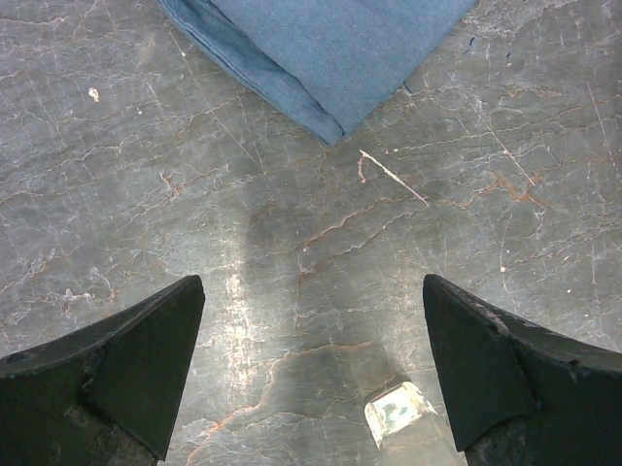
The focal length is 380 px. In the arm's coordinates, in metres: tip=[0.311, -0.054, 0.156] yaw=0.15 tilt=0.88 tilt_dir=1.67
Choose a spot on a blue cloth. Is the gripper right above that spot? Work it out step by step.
Blue cloth: at (325, 60)
Going straight down, the gripper lands at: (300, 257)
Gap right in the picture ≈ 0.016 m
Gap up in the picture ≈ 0.135 m
Picture right, in the arm's axes = (cos(yaw), sin(yaw)) = (cos(0.15), sin(0.15)) = (0.989, 0.149)
Picture up, in the arm's axes = (-sin(yaw), cos(yaw)) = (-0.149, 0.989)
Move = gap right × picture right + gap up × picture up = 0.016 × (0.989, 0.149) + 0.135 × (-0.149, 0.989) = (-0.004, 0.136) m
Target = tip + move = (0.311, -0.054) + (-0.004, 0.136) = (0.307, 0.082) m
Length of the move = √((-0.004)² + 0.136²) = 0.136 m
Lined up (within 0.02 m)? 0.136 ≥ 0.02, so no
